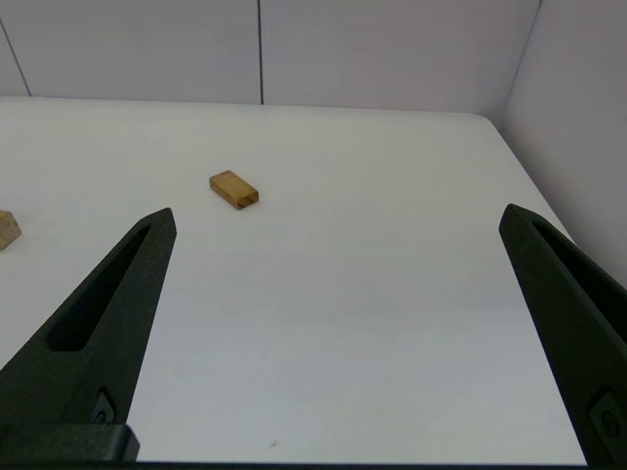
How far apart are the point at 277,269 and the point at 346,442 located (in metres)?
0.157

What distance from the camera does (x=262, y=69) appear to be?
2.051 feet

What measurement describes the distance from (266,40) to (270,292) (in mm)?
414

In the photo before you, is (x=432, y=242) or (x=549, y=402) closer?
(x=549, y=402)

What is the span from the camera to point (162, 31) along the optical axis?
1.942 feet

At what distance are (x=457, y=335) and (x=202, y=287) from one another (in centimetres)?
20.3

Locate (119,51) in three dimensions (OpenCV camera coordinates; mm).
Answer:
(-288, -271, 611)

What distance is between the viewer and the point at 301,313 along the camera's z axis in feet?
1.074

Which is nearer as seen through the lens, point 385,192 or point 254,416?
point 254,416

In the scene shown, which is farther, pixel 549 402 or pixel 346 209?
pixel 346 209

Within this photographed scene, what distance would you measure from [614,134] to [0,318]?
1.855 ft

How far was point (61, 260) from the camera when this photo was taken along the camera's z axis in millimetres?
362

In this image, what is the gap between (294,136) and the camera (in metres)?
0.576

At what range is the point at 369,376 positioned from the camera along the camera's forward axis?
28.5 cm

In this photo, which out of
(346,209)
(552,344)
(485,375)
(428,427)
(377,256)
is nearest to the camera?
(552,344)

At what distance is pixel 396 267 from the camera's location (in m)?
0.373

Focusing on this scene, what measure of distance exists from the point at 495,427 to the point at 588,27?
44.1cm

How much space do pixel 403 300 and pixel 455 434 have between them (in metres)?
0.110

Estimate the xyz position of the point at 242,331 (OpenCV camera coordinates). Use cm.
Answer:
(-5.3, 7.2, 31.1)

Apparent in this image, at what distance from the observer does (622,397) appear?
0.249 feet

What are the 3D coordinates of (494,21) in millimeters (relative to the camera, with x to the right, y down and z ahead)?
(245, -290, 580)

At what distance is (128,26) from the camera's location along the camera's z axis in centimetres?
58.8

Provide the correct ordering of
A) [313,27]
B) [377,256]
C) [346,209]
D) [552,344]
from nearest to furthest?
1. [552,344]
2. [377,256]
3. [346,209]
4. [313,27]
